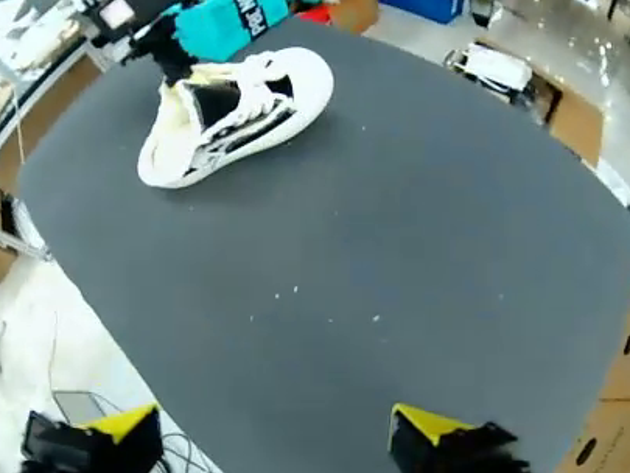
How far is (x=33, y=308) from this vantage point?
1242 millimetres

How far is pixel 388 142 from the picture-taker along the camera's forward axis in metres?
0.448

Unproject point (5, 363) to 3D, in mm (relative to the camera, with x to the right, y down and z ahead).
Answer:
(-1754, 653, 1117)

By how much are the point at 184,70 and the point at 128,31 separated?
99 millimetres

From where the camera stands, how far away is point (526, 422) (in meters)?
0.284

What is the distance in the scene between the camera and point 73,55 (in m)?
0.964

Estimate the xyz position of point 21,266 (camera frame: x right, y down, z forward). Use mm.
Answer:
(-1754, 105, 1370)

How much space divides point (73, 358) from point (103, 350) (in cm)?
22.6

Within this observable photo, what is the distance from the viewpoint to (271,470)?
289 mm

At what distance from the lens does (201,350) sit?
35.3 cm

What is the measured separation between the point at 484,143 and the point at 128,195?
1.847 ft

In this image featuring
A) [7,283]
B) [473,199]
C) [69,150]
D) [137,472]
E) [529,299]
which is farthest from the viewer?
[7,283]

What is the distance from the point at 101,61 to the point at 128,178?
45.49 inches

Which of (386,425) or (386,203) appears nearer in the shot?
(386,425)

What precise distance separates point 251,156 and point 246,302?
0.215m

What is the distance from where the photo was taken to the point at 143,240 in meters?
0.424

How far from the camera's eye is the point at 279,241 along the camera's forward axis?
1.313ft

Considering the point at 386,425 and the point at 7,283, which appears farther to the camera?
the point at 7,283

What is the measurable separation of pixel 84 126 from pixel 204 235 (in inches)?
18.56

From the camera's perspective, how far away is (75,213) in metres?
0.466

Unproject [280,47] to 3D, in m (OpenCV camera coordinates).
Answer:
(-0.055, -0.385, 0.578)

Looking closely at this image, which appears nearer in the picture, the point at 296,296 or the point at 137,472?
the point at 137,472

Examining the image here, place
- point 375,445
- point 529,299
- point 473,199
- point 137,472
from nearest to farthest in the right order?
1. point 137,472
2. point 375,445
3. point 529,299
4. point 473,199
